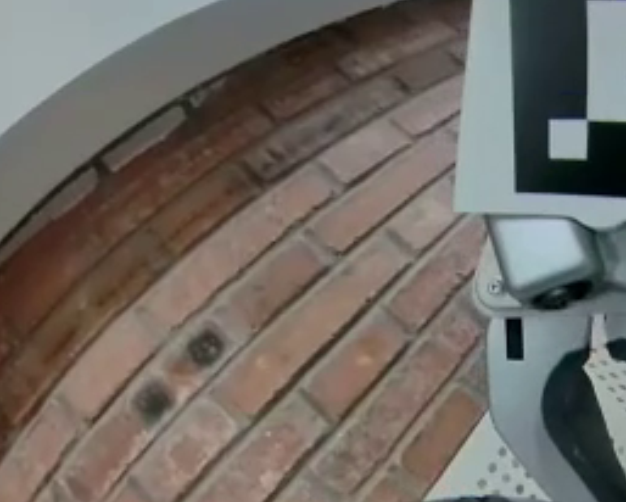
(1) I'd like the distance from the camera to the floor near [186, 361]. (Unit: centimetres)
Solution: 37.0
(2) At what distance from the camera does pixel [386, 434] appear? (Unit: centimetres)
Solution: 33.8
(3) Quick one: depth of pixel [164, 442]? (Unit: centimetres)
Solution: 34.1
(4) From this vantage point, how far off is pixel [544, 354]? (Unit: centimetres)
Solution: 10.6
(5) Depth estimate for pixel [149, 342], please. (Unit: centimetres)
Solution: 37.7
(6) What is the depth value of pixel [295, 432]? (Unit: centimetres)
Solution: 34.2
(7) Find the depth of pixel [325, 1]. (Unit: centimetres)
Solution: 44.5
